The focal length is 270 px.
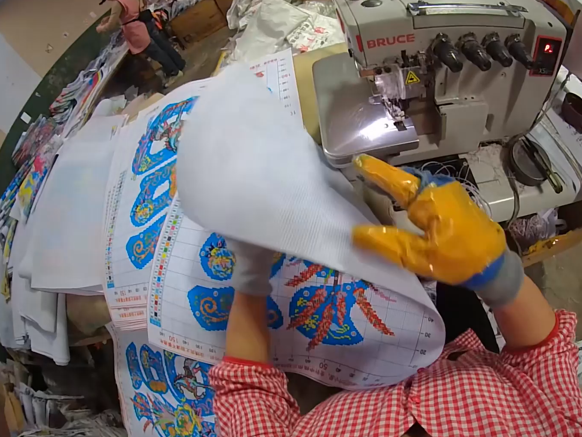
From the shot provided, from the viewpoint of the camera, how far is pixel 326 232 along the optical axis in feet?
0.881

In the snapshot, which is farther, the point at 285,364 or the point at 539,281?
the point at 539,281

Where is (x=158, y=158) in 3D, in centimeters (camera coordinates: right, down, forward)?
(-31.7, -14.2, 56.6)

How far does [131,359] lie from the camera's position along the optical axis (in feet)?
2.384

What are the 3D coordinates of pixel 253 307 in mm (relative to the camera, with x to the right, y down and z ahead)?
(-49, 109, 315)

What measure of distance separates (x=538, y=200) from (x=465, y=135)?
15.9 cm

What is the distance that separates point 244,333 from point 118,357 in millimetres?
828

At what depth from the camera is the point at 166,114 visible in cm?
63.5

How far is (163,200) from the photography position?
1.682 feet

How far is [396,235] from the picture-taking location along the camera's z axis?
184 millimetres

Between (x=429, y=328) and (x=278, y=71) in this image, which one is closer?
(x=429, y=328)

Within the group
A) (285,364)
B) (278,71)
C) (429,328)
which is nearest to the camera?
(429,328)

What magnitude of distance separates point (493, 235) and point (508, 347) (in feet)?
0.569

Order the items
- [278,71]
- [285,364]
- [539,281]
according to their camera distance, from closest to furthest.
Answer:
[285,364]
[278,71]
[539,281]

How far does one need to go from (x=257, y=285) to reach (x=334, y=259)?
0.358ft

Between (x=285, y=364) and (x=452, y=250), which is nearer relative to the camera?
(x=452, y=250)

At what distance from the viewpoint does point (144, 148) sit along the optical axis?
61.2cm

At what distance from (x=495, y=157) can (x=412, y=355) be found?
33.8 cm

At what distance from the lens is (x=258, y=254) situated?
309 mm

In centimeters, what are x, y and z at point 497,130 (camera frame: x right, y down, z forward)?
(31.3, -14.5, 30.5)

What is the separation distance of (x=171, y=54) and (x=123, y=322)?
2784 millimetres

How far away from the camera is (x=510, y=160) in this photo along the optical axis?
29.5cm

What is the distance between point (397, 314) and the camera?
0.348 m
